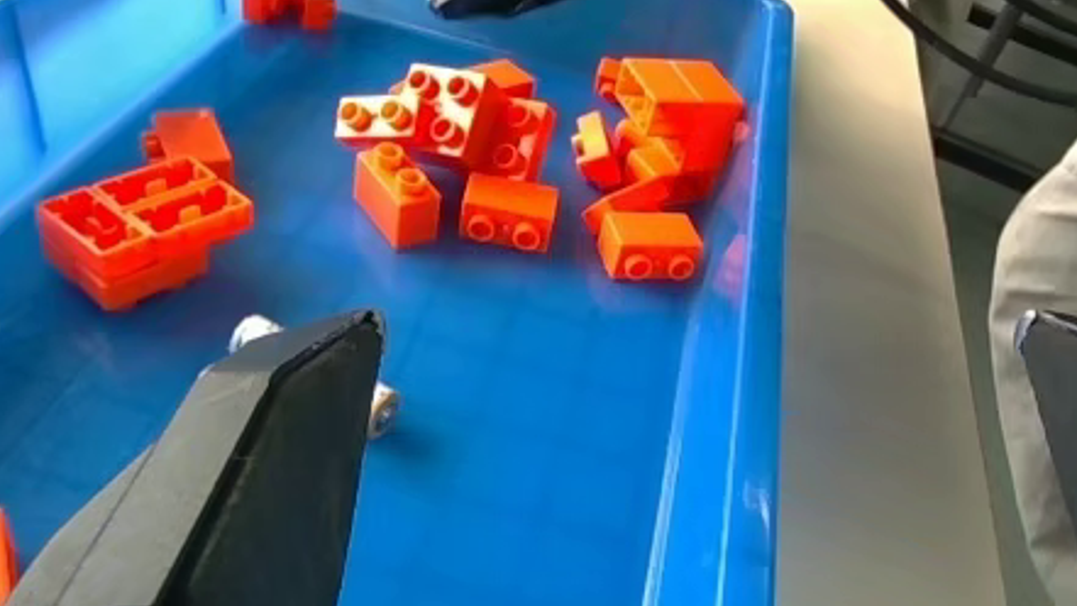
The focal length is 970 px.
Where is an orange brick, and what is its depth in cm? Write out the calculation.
Pixel: (394, 194)
Edges: (363, 152), (432, 240)
Size in pixels = sqrt((432 - 363)^2 + (240 - 152)^2) = 112 px
Real size ≈ 3.7 cm
Depth = focal length * real size / size in pixels = 970 * 3.7 / 112 = 32.0 cm
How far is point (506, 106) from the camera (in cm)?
33.4
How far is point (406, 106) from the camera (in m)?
0.321
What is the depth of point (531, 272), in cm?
31.8
